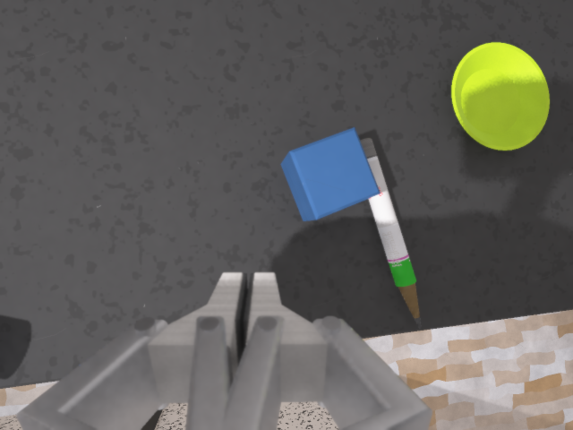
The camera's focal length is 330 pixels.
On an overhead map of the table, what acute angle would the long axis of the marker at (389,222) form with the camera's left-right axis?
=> 72 deg
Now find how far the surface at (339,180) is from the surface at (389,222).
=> 5.0 centimeters
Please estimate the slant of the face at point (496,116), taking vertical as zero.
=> 90 deg
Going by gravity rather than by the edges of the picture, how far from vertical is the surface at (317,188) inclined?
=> 90 deg
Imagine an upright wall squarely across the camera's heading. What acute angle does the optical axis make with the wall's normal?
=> 81 deg
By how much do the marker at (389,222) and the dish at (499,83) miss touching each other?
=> 5.6 centimeters
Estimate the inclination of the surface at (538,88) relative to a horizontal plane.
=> 40 deg
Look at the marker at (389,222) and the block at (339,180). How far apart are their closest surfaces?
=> 0.5 centimeters
